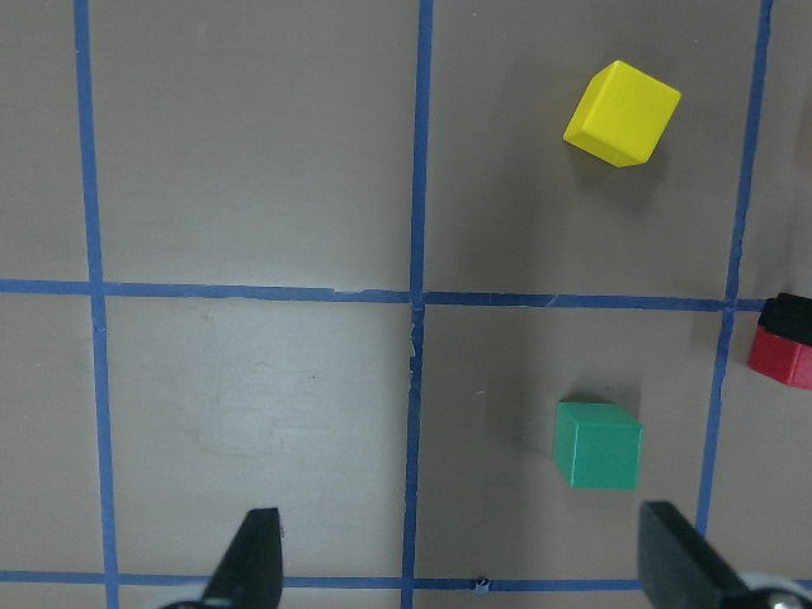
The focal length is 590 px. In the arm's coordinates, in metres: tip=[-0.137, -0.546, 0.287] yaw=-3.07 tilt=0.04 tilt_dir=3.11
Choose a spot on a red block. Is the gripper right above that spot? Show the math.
Red block: at (779, 358)
Going straight down, the gripper lands at: (415, 336)
Error right in the image: about 0.265 m
Error up in the image: about -0.019 m
Image right, in the arm's axes = (cos(yaw), sin(yaw)) = (cos(-3.07), sin(-3.07)) = (-0.997, -0.072)
Image up, in the arm's axes = (-sin(yaw), cos(yaw)) = (0.072, -0.997)
Move = error right * image right + error up * image up = 0.265 * (-0.997, -0.072) + (-0.019) * (0.072, -0.997) = (-0.266, 0.000) m
Goal = tip + move = (-0.137, -0.546) + (-0.266, 0.000) = (-0.403, -0.546) m
Distance to move = sqrt((-0.266)^2 + 0.000^2) = 0.266 m
Lined up (within 0.02 m)? 0.266 >= 0.02, so no
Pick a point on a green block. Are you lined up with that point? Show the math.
Green block: at (599, 438)
Going straight down, the gripper lands at: (415, 336)
Error right in the image: about 0.127 m
Error up in the image: about -0.069 m
Image right, in the arm's axes = (cos(yaw), sin(yaw)) = (cos(-3.07), sin(-3.07)) = (-0.997, -0.072)
Image up, in the arm's axes = (-sin(yaw), cos(yaw)) = (0.072, -0.997)
Move = error right * image right + error up * image up = 0.127 * (-0.997, -0.072) + (-0.069) * (0.072, -0.997) = (-0.132, 0.060) m
Goal = tip + move = (-0.137, -0.546) + (-0.132, 0.060) = (-0.269, -0.486) m
Distance to move = sqrt((-0.132)^2 + 0.060^2) = 0.145 m
Lined up (within 0.02 m)? 0.145 >= 0.02, so no
